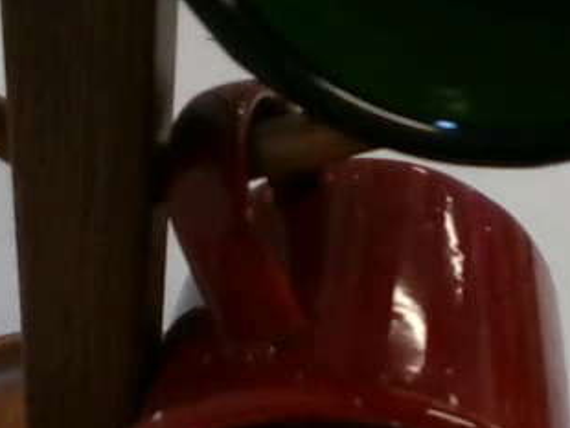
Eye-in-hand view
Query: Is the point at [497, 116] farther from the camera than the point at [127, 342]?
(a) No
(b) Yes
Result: (a)
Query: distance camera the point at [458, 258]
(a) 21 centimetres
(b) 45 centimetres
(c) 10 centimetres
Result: (a)
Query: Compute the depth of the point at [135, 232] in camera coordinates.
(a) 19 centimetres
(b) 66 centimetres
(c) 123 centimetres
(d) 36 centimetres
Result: (a)
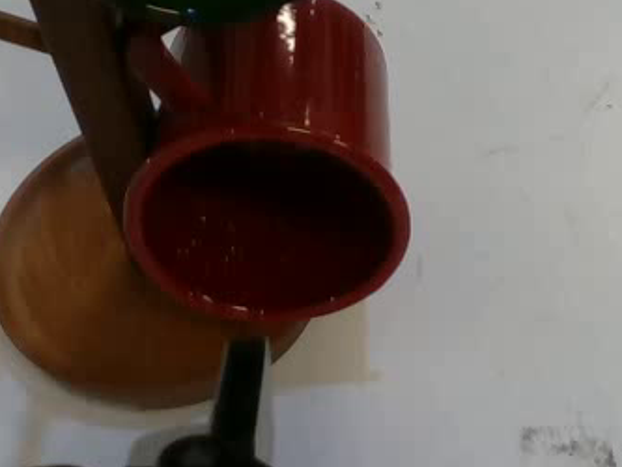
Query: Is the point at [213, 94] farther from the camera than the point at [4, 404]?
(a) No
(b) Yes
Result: (a)
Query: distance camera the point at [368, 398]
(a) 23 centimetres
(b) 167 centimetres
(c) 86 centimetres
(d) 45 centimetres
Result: (d)
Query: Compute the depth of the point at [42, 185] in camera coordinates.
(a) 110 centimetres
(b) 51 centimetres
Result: (b)
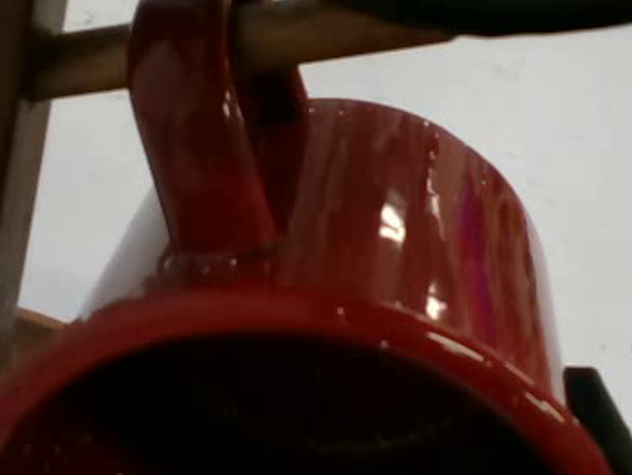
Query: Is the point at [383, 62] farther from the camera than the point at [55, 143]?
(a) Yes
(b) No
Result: (a)
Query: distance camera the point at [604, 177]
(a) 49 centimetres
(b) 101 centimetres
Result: (a)
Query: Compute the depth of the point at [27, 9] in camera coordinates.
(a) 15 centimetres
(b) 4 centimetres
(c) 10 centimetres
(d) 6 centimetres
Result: (a)
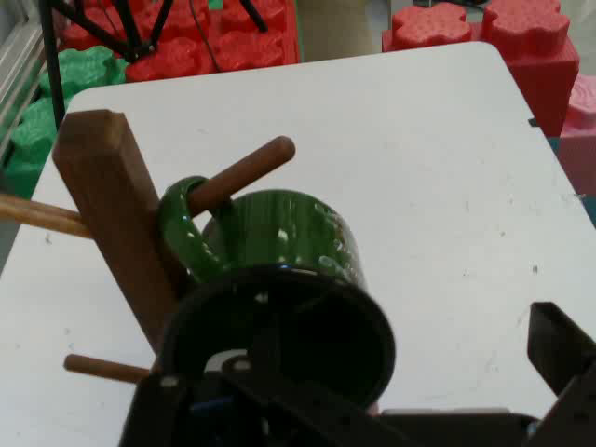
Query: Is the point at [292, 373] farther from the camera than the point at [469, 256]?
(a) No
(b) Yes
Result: (a)
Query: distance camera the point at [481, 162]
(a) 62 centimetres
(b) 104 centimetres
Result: (a)
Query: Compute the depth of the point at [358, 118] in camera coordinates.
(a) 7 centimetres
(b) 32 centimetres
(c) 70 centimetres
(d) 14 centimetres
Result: (c)
